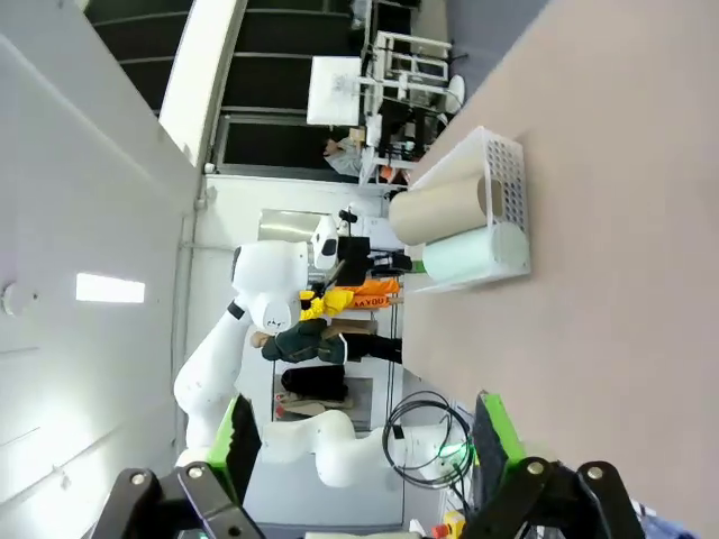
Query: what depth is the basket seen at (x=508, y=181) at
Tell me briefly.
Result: Along the camera's viewing axis, the basket seen at (x=508, y=181) is 0.507 meters out.
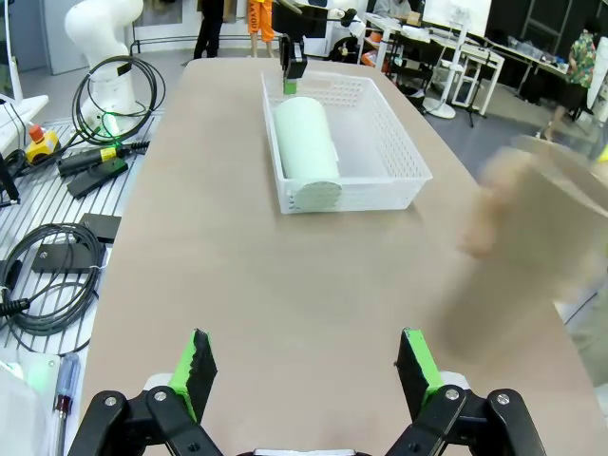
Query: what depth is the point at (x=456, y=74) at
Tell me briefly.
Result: Along the camera's viewing axis, the point at (x=456, y=74) is 2.831 meters out.
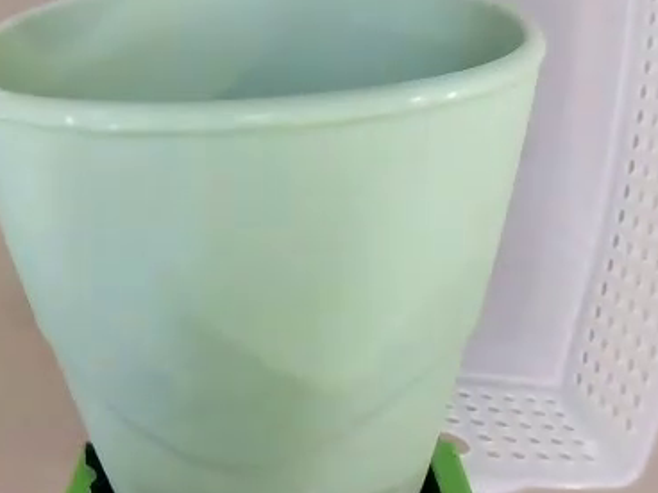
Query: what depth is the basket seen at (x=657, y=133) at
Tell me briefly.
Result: Along the camera's viewing axis, the basket seen at (x=657, y=133) is 0.274 meters out.
